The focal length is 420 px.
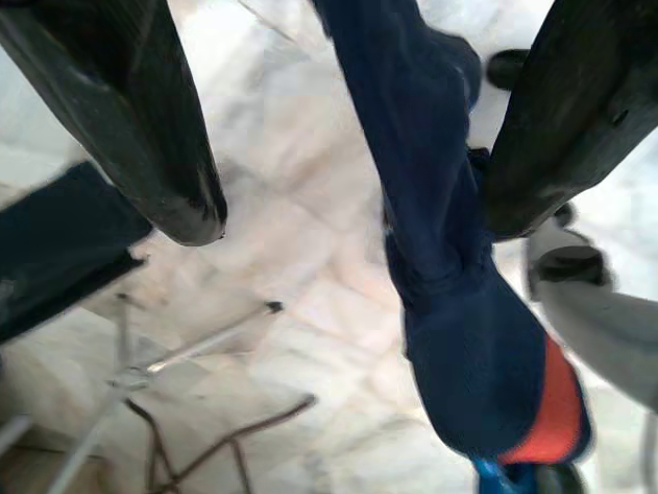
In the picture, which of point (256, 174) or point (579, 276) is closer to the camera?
point (579, 276)

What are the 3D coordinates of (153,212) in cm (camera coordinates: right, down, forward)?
(-3.2, -0.6, 7.8)

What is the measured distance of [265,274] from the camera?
1.022 m

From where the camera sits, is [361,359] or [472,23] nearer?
[472,23]

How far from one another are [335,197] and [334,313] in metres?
0.290

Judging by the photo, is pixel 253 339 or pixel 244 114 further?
pixel 253 339

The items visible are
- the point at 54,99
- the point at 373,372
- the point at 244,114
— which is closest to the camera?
the point at 54,99

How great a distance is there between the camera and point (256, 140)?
0.915 m

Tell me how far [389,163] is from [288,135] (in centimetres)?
82.5

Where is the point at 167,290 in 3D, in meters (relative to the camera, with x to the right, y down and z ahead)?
(-0.417, 0.113, 1.081)

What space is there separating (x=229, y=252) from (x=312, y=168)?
0.290 meters

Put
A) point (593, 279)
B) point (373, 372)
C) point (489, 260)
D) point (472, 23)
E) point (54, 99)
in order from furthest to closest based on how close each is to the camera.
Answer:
point (373, 372), point (472, 23), point (593, 279), point (489, 260), point (54, 99)

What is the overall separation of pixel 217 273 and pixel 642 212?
3.083ft

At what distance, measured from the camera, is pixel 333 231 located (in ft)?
3.167

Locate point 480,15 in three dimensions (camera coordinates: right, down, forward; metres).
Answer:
(0.263, -0.403, 0.729)

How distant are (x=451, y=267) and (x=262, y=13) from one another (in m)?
0.854

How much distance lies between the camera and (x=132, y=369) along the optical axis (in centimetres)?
86.5

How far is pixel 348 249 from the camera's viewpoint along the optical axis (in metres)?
0.975

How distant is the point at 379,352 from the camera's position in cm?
105.6

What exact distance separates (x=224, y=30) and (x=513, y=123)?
2.972 ft

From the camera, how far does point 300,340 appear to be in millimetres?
1071

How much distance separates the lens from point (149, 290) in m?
1.091

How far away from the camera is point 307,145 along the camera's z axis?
35.55 inches
